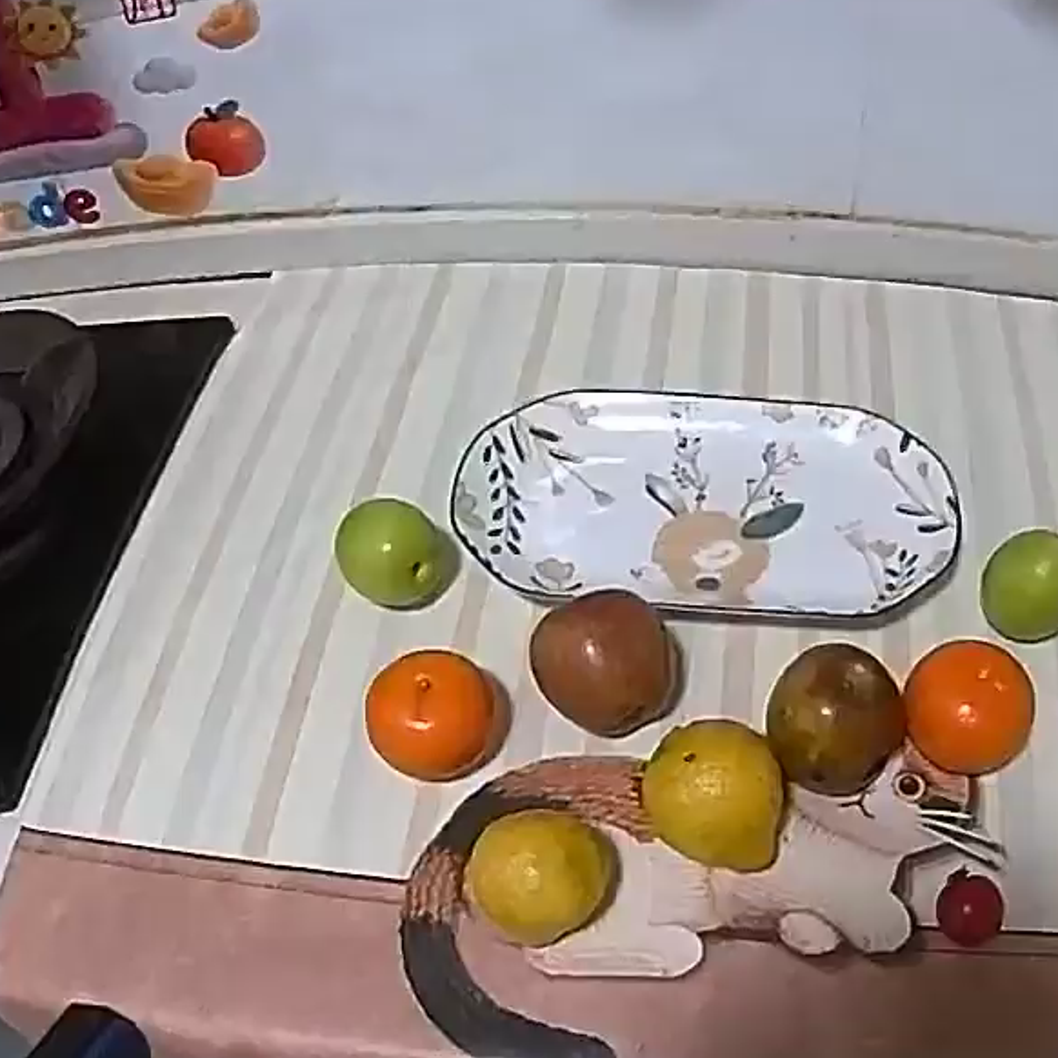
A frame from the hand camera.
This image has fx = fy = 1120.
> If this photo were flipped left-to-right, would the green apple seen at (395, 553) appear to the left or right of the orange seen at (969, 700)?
right
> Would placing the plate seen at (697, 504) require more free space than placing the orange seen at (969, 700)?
yes
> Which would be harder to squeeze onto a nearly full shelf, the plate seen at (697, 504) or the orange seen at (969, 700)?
the plate
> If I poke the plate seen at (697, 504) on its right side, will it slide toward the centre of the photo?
yes
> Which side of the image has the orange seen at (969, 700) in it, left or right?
right
